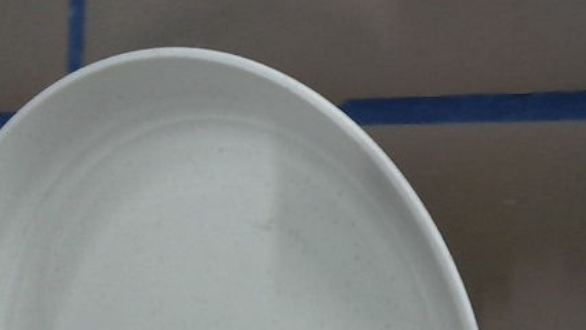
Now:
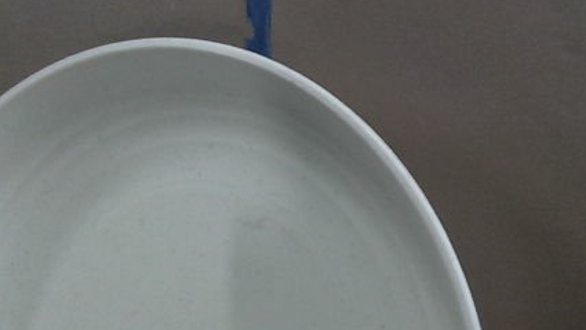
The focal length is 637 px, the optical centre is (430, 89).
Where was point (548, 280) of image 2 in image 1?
out of view
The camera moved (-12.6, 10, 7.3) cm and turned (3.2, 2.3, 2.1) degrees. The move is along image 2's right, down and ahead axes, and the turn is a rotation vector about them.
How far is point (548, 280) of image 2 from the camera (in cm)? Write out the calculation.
Match in image 1: out of view, so can't triangulate
Depth by eye ~ 16.9 cm
